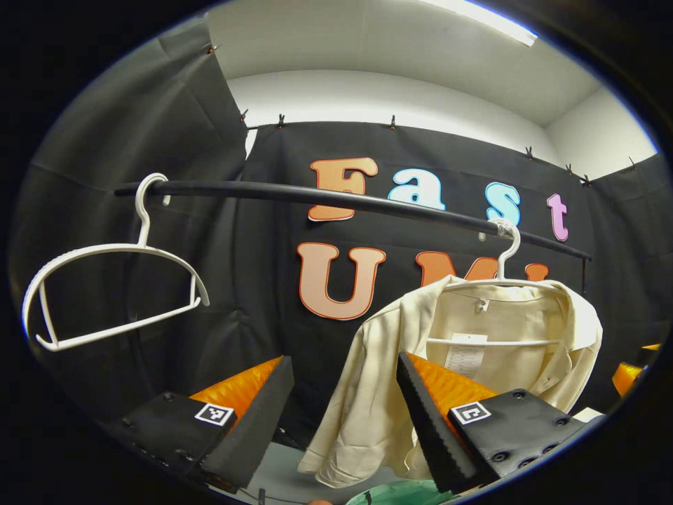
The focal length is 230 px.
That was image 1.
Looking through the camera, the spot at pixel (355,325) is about 84.4 cm away.
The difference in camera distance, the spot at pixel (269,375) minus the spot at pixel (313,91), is -97.5 cm.
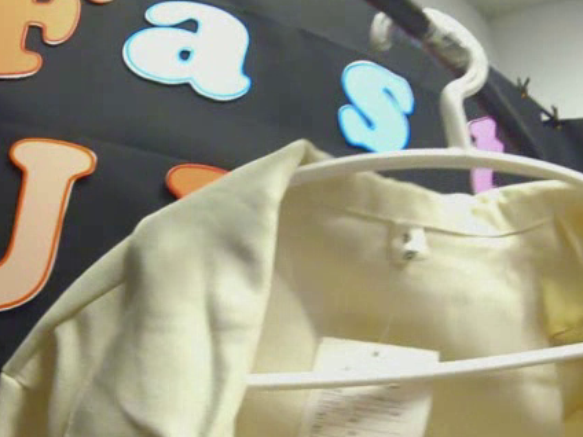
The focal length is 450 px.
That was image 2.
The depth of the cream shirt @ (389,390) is 15.2 cm.
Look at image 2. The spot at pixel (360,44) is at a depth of 99.9 cm.
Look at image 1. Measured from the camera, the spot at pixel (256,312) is 89.8 cm away.
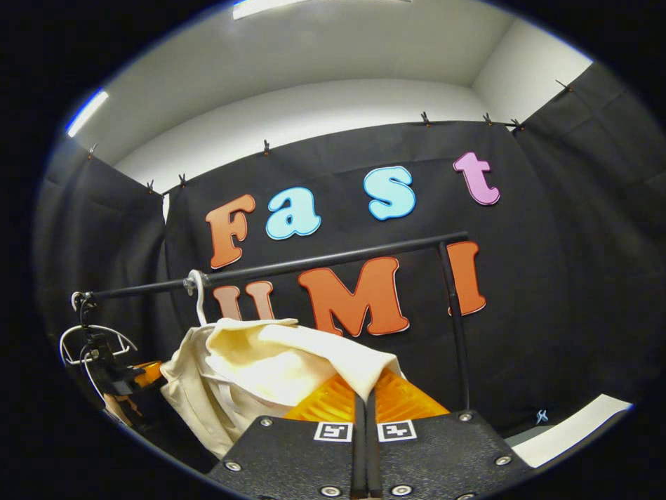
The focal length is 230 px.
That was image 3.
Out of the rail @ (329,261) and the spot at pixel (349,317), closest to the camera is the rail @ (329,261).
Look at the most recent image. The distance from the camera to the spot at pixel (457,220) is 80.8 cm.
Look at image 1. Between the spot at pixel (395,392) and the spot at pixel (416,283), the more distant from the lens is the spot at pixel (416,283).
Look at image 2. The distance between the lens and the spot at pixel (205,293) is 12.3 cm.
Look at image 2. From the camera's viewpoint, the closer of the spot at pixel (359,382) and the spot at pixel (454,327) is the spot at pixel (359,382).
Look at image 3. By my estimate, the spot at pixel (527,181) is 77.7 cm from the camera.
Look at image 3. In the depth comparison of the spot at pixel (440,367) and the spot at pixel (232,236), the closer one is the spot at pixel (440,367).
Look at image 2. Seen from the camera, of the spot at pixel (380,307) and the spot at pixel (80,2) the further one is the spot at pixel (80,2).
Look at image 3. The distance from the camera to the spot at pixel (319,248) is 88.5 cm.
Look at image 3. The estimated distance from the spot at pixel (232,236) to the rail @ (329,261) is 79.3 cm.
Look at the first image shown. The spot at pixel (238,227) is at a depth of 93.1 cm.
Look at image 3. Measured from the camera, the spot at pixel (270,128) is 113.5 cm away.
